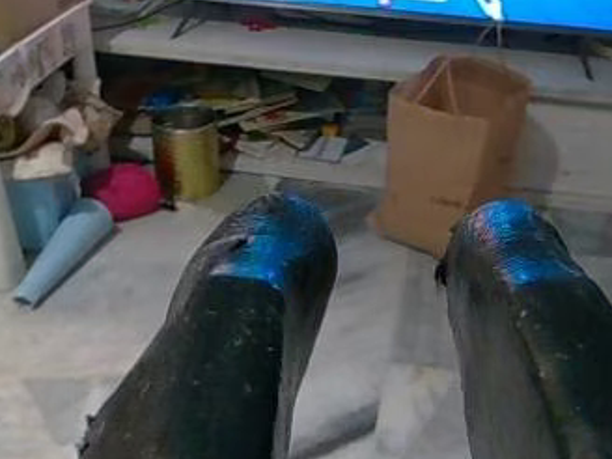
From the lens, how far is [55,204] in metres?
1.416

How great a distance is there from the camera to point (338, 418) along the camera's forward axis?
114.5 cm

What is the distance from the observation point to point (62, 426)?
1.116 metres

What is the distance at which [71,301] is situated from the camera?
1.345 metres

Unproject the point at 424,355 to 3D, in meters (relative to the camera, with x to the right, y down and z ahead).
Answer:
(0.197, 0.210, 1.269)

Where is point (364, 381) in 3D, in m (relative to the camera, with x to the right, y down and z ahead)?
(0.093, 0.242, 1.214)

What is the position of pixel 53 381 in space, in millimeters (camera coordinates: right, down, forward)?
(-394, 236, 1187)

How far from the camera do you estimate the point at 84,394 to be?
1.168 metres

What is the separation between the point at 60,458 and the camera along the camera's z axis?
42.10 inches

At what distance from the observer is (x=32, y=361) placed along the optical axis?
122.0 centimetres

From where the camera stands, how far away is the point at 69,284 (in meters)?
1.384

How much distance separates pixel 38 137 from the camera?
4.424 feet
